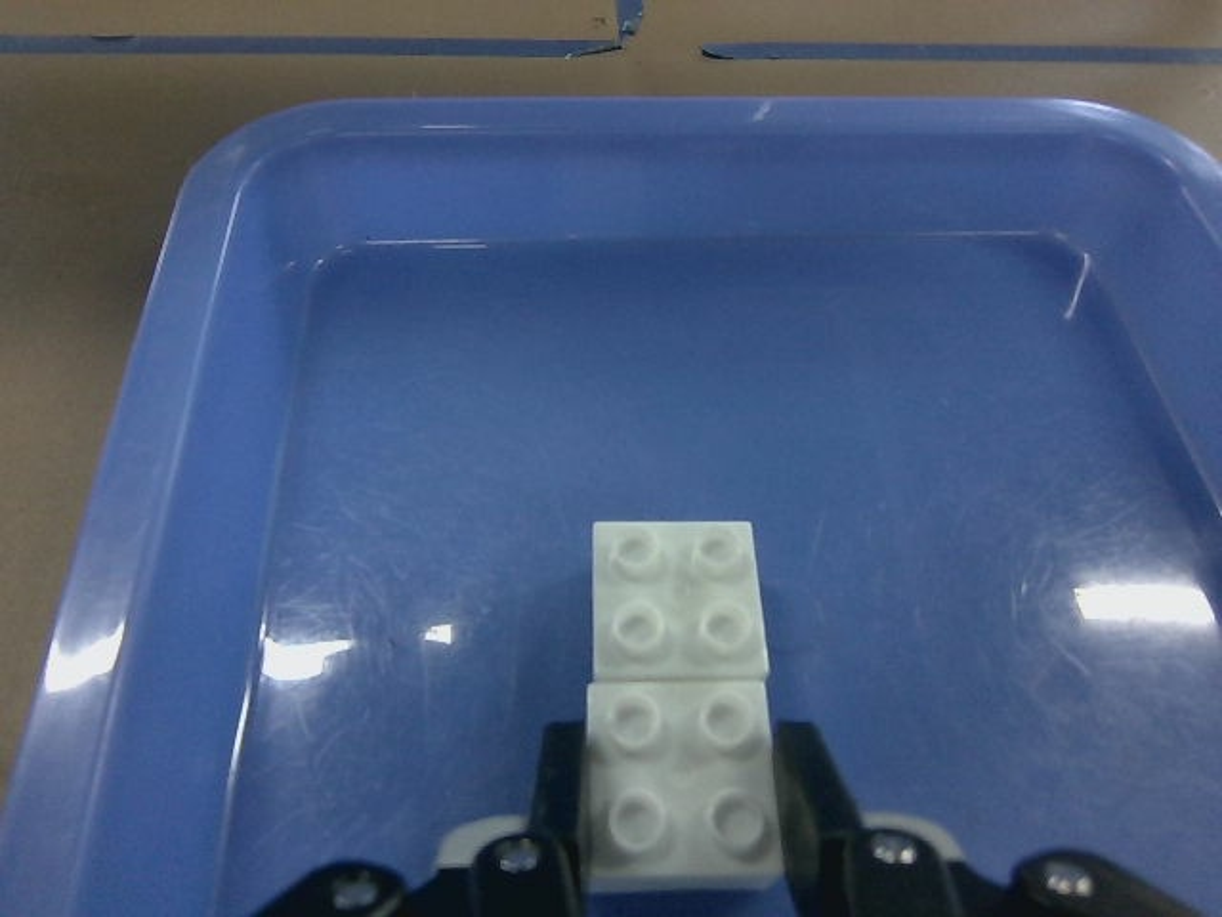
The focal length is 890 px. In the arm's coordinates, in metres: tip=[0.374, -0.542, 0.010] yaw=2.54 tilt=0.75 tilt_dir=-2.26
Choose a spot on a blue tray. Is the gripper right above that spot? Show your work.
Blue tray: at (182, 497)
Where the gripper would land: (681, 780)
Offset right in the image ≈ -0.096 m
Offset up in the image ≈ 0.047 m
Image right, in the arm's axes = (cos(yaw), sin(yaw)) = (cos(2.54), sin(2.54)) = (-0.824, 0.566)
Image up, in the arm's axes = (-sin(yaw), cos(yaw)) = (-0.566, -0.824)
Move = offset right × image right + offset up × image up = -0.096 × (-0.824, 0.566) + 0.047 × (-0.566, -0.824) = (0.053, -0.093) m
Target = tip + move = (0.374, -0.542) + (0.053, -0.093) = (0.427, -0.635) m
Length of the move = √(0.053² + (-0.093)²) = 0.107 m
Lined up (within 0.02 m)? 0.107 ≥ 0.02, so no
